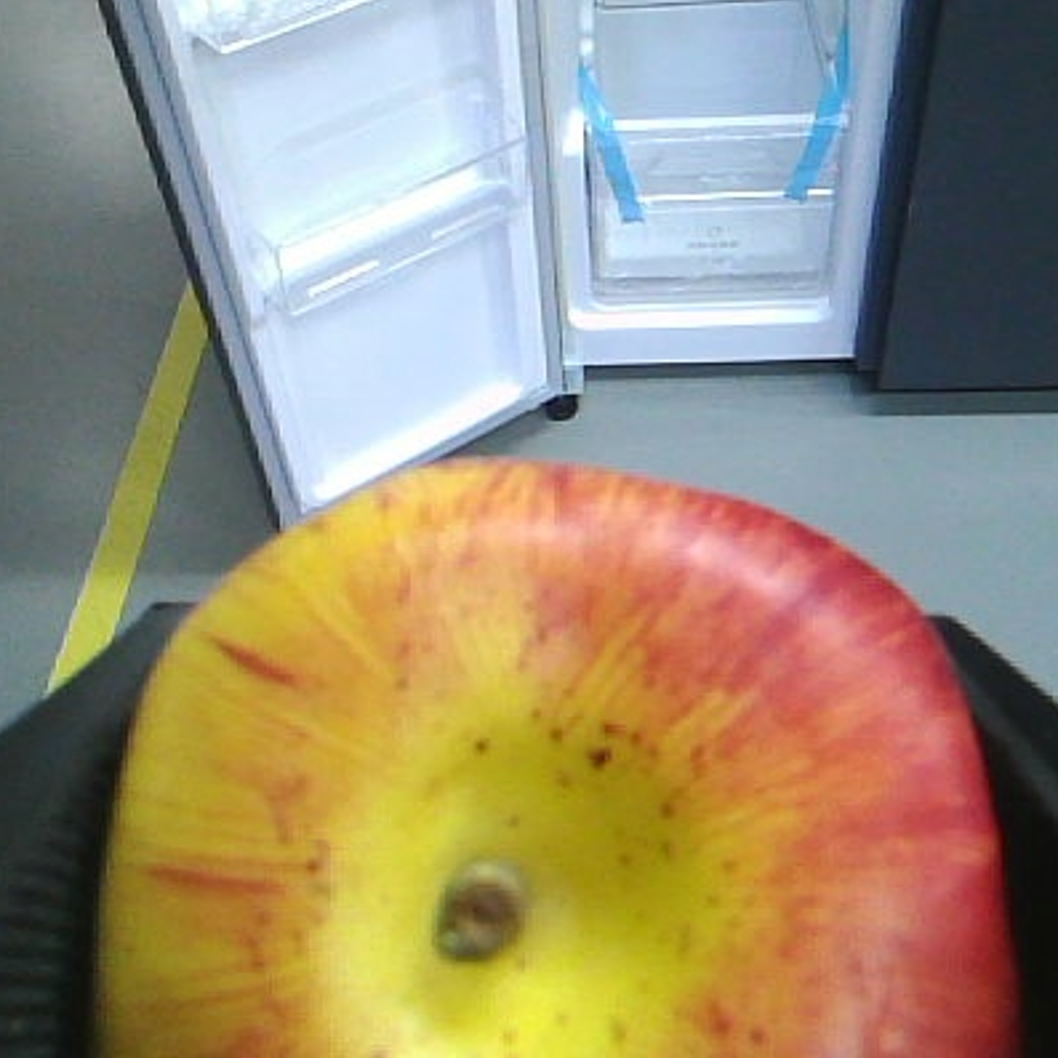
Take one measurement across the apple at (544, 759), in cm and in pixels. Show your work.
True size ≈ 6.1 cm
Edge pixels: (126, 759), (979, 759)
Apparent size = 979 - 126 = 853 px
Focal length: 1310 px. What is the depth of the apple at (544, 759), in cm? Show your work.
Distance from the camera = focal length · true size / apparent size = 1310 · 6.1 / 853 = 9.4 cm
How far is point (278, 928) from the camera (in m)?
0.085
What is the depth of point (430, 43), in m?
1.193
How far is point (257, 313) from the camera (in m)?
1.236
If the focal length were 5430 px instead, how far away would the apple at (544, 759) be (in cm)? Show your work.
Distance from the camera = focal length · true size / apparent size = 5430 · 6.1 / 853 = 38.8 cm
